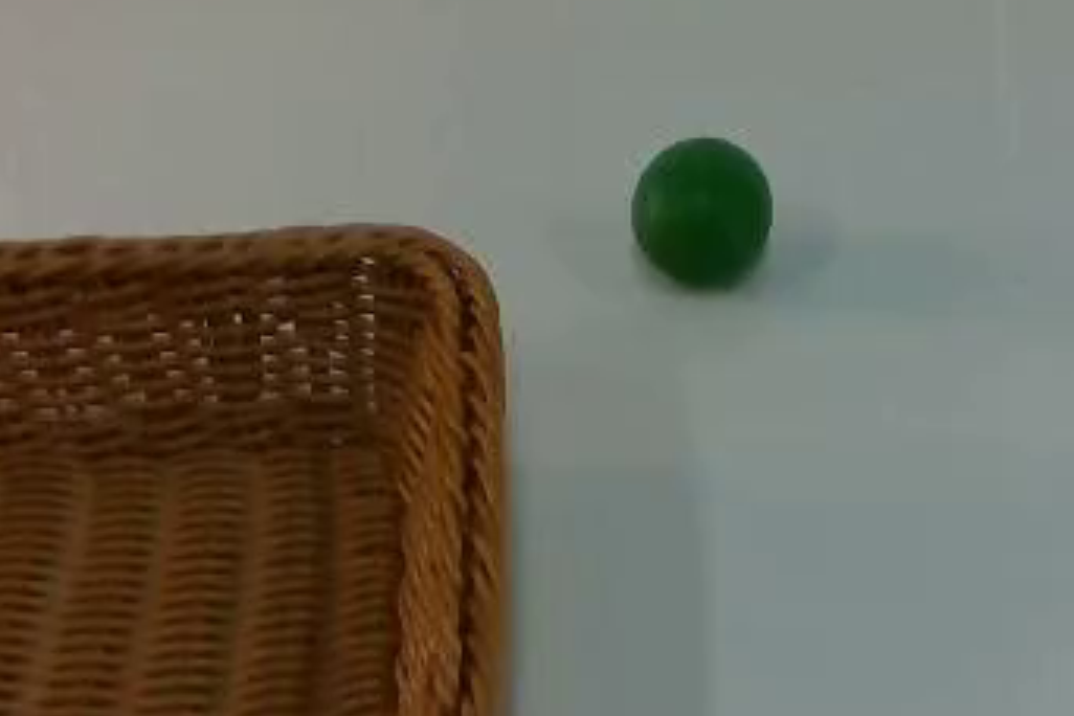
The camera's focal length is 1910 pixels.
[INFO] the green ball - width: 0.042 m.
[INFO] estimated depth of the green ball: 0.565 m.
